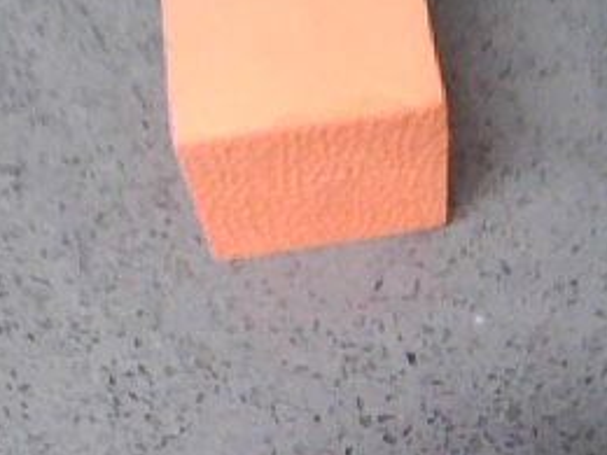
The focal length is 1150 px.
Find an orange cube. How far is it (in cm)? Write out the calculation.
Location: (302, 66)
Endpoints: (168, 93), (435, 51)
Size in the image = √((435 - 168)² + (93 - 51)²) = 270 px
Physical size ≈ 5.8 cm
Distance from the camera = focal length · physical size / size in the image = 1150 · 5.8 / 270 = 24.7 cm
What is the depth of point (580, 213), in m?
0.291
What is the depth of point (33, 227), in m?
0.305
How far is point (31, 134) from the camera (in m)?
0.318
